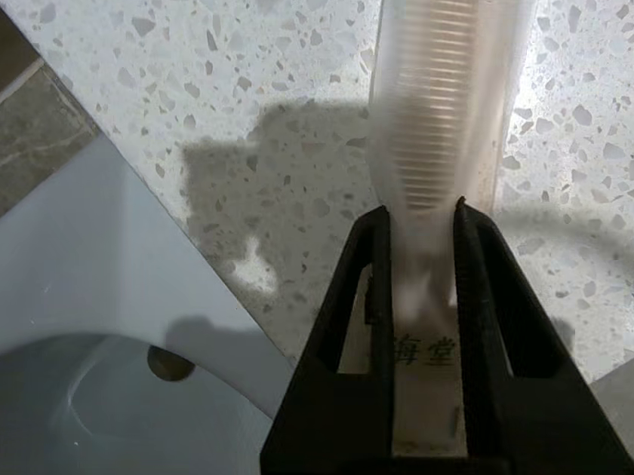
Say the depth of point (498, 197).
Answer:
12.4 cm
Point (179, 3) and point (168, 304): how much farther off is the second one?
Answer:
27.5 cm
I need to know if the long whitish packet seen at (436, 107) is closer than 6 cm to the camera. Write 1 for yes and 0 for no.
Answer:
0
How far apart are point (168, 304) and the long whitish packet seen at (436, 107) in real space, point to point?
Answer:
32.9 cm
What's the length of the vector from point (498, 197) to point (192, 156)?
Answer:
8.2 cm
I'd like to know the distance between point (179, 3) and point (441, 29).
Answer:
6.5 cm
